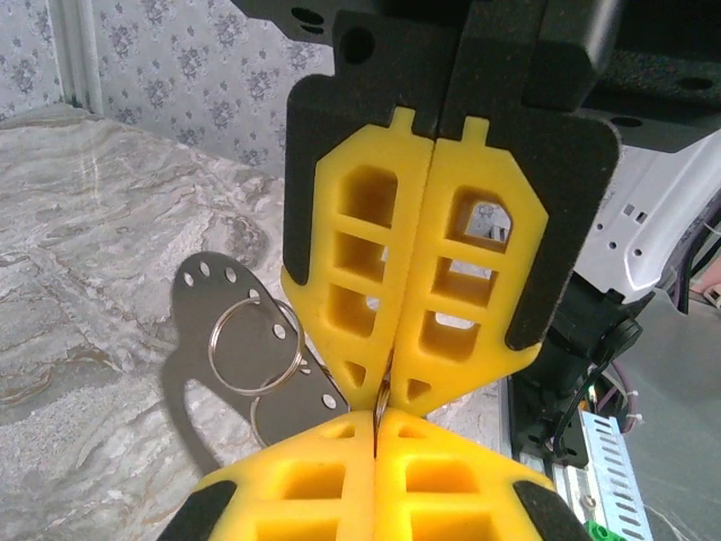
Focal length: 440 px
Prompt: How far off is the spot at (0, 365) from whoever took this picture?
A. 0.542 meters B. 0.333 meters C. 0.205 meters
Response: B

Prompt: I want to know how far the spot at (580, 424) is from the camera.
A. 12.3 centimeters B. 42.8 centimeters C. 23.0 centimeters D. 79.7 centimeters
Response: B

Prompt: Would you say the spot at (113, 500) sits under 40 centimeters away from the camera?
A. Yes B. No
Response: A

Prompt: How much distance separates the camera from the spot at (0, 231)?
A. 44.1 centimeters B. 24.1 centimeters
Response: A

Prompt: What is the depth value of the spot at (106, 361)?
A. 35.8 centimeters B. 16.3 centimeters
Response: A

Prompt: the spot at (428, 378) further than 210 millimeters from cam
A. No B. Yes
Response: A

